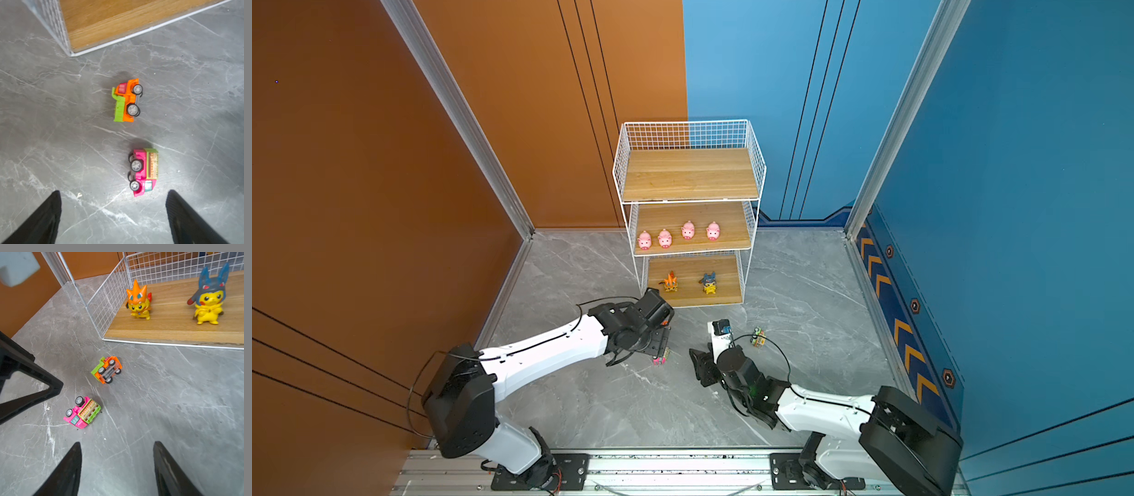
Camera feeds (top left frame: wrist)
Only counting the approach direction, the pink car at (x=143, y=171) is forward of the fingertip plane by 54 mm.
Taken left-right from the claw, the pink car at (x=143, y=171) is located 34 mm to the right.
